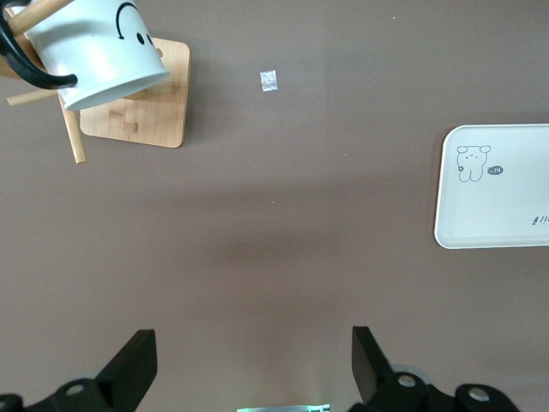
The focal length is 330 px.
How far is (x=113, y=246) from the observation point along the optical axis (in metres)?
0.586

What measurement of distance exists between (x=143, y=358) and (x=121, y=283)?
1.726 feet

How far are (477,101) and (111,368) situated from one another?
2.061ft

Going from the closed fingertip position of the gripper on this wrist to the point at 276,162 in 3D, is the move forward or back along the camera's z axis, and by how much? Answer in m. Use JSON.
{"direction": "forward", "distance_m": 0.396}

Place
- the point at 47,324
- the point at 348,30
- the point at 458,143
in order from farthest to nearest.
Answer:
1. the point at 47,324
2. the point at 458,143
3. the point at 348,30

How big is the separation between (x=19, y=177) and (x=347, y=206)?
557 mm

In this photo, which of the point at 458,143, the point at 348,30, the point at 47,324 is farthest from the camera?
the point at 47,324

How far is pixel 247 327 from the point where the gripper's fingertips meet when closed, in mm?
502

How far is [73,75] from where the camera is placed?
252 mm

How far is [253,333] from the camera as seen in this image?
640 mm

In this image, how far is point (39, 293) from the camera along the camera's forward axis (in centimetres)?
60.2

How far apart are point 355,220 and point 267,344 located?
297mm

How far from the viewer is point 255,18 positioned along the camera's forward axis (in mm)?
504

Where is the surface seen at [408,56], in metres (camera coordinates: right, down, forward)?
(0.210, -0.245, 0.526)

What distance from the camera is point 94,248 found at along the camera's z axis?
585 mm

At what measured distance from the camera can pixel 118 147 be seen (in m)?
0.544

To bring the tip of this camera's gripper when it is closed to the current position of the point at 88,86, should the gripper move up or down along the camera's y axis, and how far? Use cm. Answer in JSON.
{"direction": "up", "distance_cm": 15.8}

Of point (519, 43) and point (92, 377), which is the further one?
point (92, 377)

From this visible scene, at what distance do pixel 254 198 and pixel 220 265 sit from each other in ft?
0.456

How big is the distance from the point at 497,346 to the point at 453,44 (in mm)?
586

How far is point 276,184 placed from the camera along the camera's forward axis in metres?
0.569

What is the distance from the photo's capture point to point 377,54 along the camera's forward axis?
524 mm

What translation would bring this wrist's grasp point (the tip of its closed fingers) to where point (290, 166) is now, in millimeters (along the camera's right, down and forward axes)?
(32, -135, 399)

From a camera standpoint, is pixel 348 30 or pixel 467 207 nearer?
pixel 348 30

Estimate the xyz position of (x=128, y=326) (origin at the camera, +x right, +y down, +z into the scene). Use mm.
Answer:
(-282, 221, 626)

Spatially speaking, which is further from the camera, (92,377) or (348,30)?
(92,377)

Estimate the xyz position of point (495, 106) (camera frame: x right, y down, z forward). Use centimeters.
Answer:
(36.5, -17.2, 55.1)
